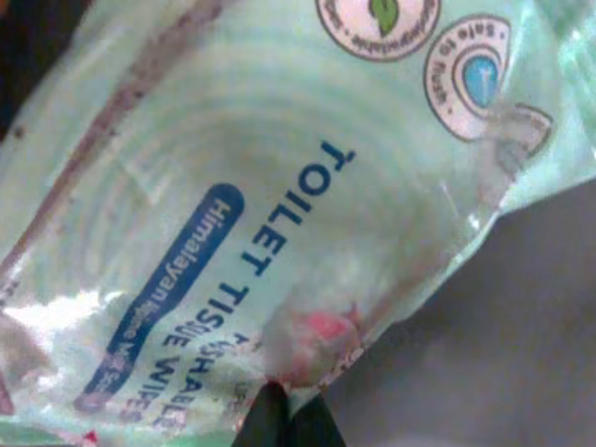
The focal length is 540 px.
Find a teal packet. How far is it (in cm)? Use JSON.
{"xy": [334, 85], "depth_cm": 7.5}
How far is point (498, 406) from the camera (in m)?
0.095
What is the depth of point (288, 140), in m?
0.077
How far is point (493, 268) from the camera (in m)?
0.092
